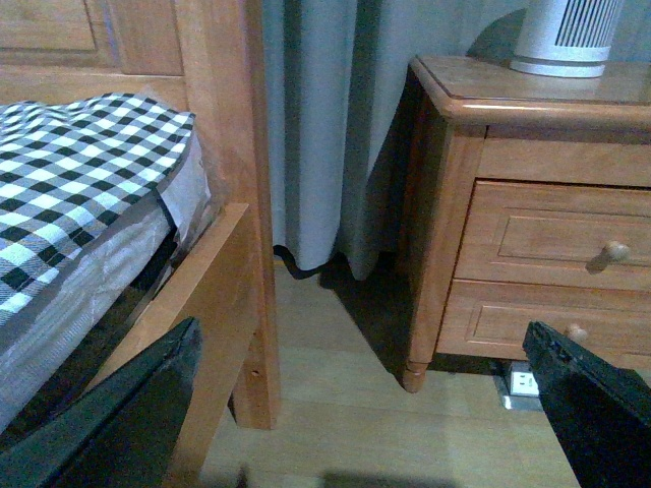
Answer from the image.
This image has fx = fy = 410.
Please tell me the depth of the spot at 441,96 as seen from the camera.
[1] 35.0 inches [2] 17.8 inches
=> 2
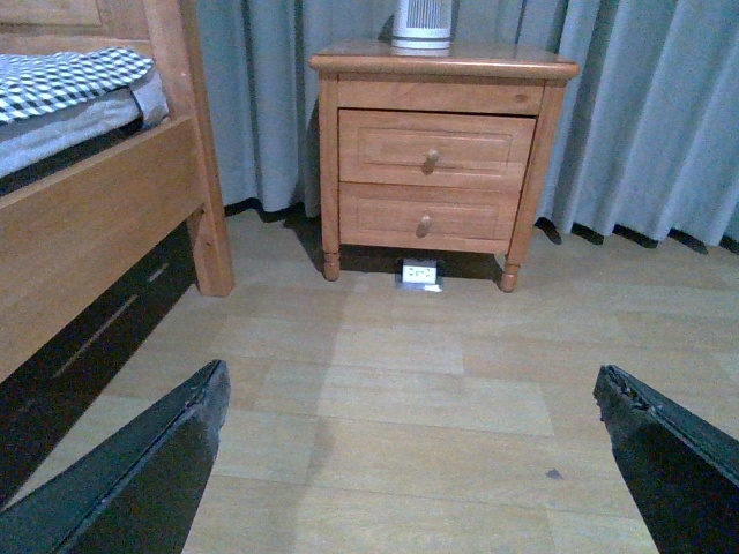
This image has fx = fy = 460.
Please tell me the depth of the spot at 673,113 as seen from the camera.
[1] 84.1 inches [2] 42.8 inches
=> 2
